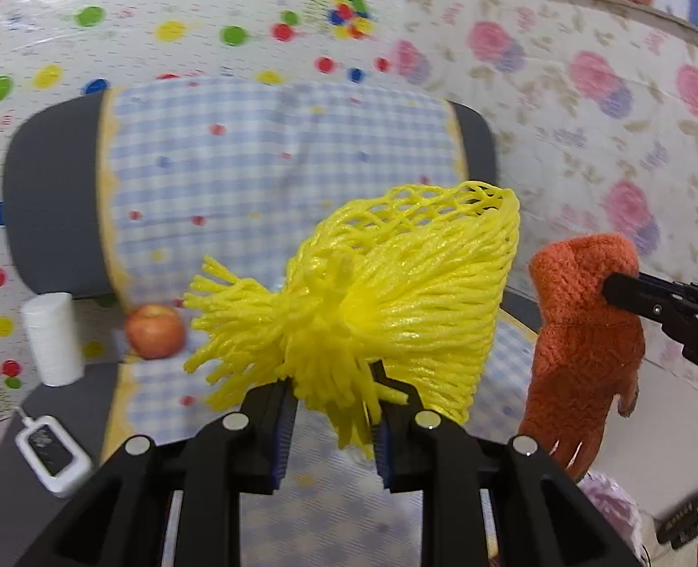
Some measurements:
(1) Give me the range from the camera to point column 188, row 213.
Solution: 35.1 cm
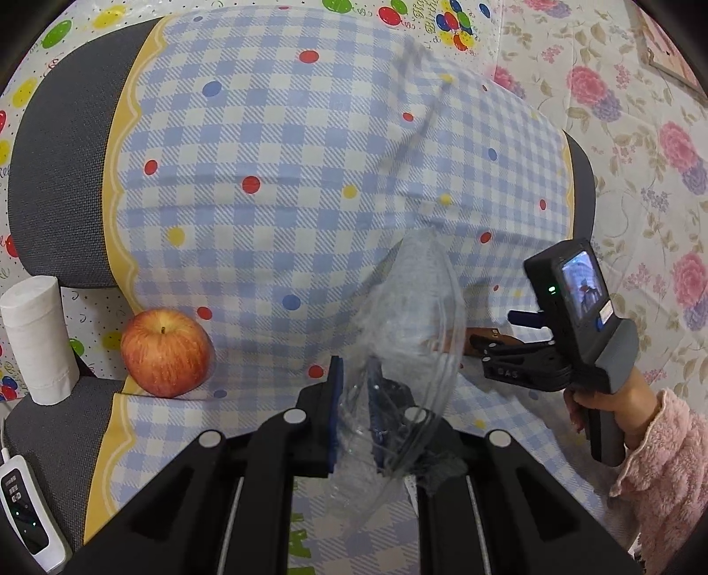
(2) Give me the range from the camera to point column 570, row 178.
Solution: 29.7 cm
